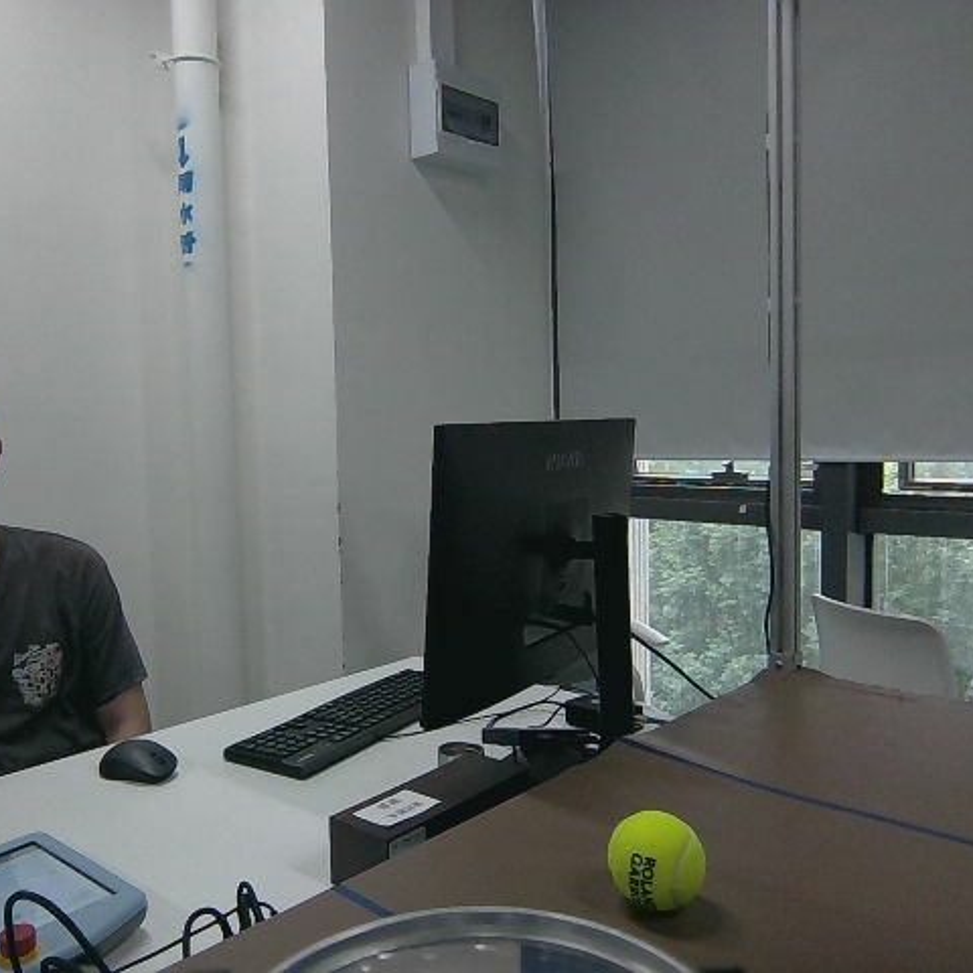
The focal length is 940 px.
- depth at the ball: 66 centimeters.
- the ball real width: 7 centimeters.
